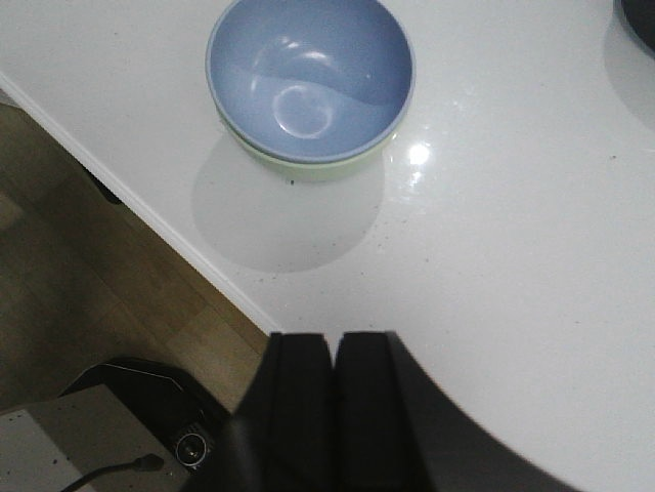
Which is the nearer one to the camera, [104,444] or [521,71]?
[521,71]

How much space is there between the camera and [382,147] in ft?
1.057

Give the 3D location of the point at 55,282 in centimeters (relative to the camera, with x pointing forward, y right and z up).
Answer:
(118.7, -64.8, -11.0)

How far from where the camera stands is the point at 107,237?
4.010 ft

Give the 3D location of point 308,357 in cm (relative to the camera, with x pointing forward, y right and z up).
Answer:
(9.8, -0.4, -2.4)

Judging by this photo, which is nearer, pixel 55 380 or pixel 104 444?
pixel 104 444

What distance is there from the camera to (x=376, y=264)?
0.340 m

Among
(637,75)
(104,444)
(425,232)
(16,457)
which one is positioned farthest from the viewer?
(104,444)

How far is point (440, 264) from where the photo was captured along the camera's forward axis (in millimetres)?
339

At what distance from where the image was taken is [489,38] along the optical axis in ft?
1.356

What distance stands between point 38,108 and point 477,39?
35.8 centimetres

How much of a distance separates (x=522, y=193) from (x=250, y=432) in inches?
12.64

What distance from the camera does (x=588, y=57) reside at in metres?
0.401

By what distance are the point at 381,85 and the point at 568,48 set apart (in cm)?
16.8

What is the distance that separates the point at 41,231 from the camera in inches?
48.76

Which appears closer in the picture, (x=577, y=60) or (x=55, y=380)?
(x=577, y=60)

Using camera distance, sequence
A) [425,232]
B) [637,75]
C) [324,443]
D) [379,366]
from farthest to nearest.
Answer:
[637,75], [425,232], [379,366], [324,443]

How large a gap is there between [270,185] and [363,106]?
0.090 metres

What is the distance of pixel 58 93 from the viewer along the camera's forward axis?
0.407m

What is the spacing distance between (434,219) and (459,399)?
119 mm

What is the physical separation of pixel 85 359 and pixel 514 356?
105.3 cm

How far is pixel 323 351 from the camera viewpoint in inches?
3.95

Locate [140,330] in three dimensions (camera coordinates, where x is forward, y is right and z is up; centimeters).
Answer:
(113.1, -42.8, -21.3)
